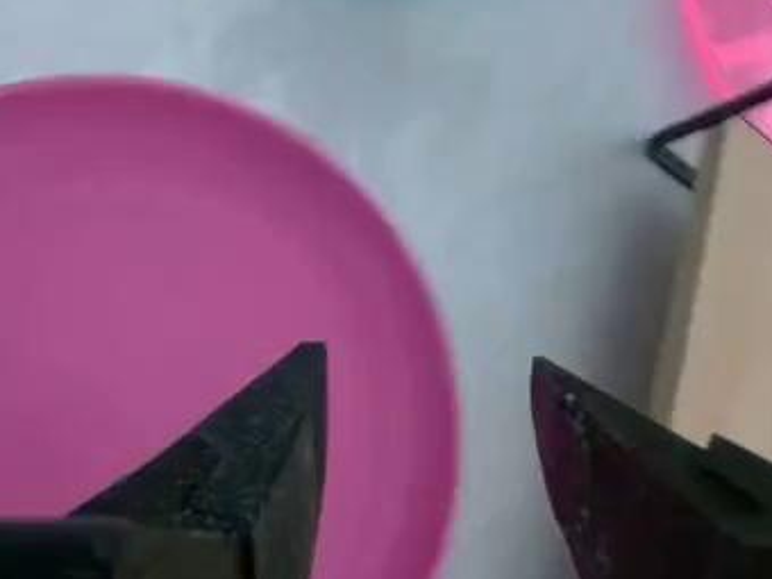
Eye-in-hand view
the hot pink plate near (64,257) horizontal side vs hand: Left.
the hot pink plate near (64,257) forward offset from fingertips along the approach axis: 10.6 cm.
